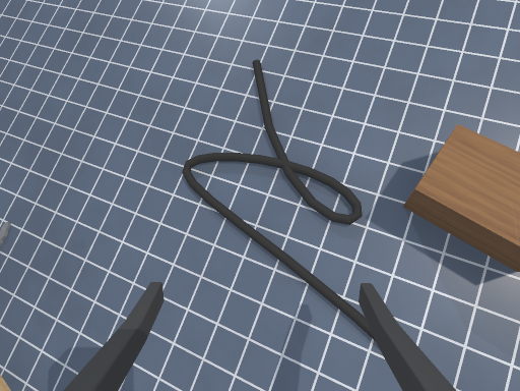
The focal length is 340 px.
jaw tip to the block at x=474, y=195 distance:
12.3 centimetres.
